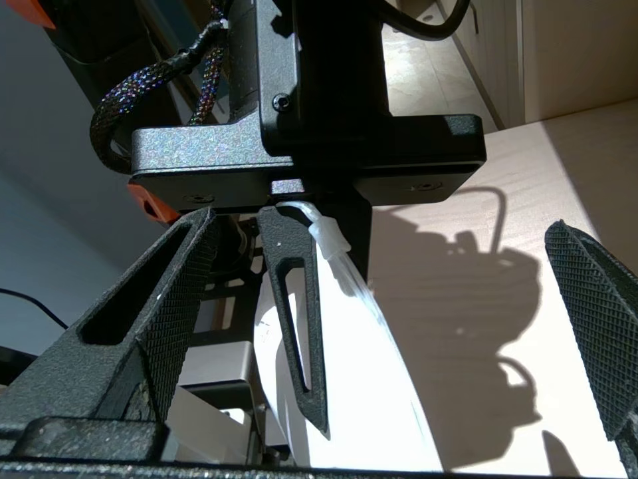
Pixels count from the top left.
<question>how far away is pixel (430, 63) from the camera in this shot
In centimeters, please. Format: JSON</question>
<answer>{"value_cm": 210.5}</answer>
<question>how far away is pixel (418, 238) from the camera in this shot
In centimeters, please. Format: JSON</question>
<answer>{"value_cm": 39.0}</answer>
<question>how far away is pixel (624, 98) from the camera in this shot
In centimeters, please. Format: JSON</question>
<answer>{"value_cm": 40.1}</answer>
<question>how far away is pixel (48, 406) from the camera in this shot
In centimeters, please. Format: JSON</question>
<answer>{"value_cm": 6.9}</answer>
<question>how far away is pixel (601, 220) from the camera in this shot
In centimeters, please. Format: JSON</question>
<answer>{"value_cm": 33.0}</answer>
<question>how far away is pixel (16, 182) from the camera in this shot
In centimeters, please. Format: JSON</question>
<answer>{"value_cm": 90.7}</answer>
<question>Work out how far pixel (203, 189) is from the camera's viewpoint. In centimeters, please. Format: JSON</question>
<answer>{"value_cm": 16.0}</answer>
